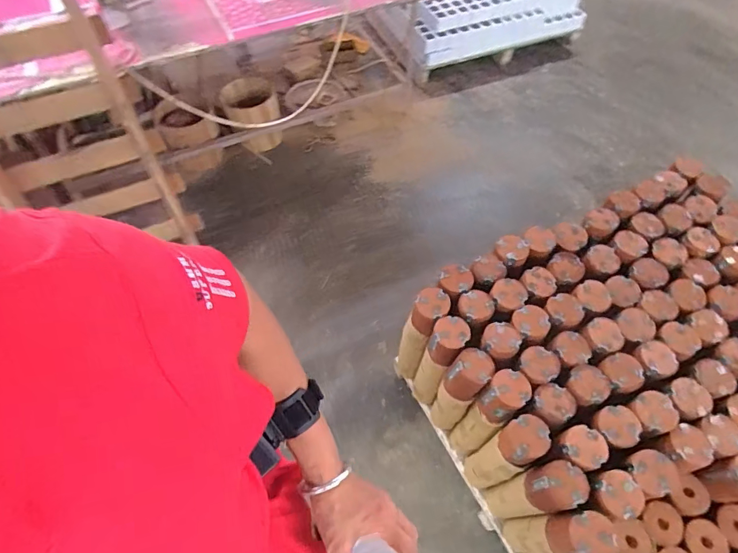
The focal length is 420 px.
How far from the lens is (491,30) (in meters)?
2.287

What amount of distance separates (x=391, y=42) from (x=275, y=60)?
65.3 centimetres

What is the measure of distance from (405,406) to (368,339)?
0.893 feet

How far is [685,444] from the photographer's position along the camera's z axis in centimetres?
79.1

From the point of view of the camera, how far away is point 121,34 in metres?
1.243

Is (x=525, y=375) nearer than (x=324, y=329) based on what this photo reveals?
Yes

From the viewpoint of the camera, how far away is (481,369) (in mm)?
857

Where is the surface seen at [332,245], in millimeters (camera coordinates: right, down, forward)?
(-149, -122, 1748)

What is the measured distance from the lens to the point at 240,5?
1.391 meters

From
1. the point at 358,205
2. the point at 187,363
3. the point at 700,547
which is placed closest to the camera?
the point at 187,363

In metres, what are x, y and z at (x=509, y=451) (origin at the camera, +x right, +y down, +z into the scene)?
(0.286, 0.356, 0.838)

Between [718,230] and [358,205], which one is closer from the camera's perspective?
[718,230]

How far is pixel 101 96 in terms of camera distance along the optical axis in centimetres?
119.4

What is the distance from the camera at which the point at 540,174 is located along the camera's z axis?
1.884 meters

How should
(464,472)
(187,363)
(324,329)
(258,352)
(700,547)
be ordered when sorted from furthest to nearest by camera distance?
(324,329)
(464,472)
(700,547)
(258,352)
(187,363)

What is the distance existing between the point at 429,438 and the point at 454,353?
507 millimetres

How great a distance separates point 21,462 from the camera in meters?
0.135

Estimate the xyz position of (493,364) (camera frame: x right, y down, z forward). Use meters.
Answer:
(0.260, 0.186, 0.874)

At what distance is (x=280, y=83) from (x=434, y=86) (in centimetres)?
82.3

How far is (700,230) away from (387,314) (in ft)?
3.069

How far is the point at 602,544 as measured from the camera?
68.7 cm

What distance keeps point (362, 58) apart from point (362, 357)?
1.812m

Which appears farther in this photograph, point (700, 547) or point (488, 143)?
point (488, 143)
